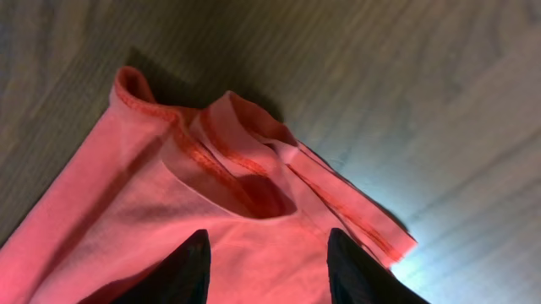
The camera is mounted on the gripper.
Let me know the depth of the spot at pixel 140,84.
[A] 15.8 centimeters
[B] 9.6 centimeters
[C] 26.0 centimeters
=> [A]
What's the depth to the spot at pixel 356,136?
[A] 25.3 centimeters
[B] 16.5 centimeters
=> [B]
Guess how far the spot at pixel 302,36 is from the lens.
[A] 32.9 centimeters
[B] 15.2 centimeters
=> [B]
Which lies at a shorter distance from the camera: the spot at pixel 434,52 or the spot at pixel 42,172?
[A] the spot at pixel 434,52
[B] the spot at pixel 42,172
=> [A]
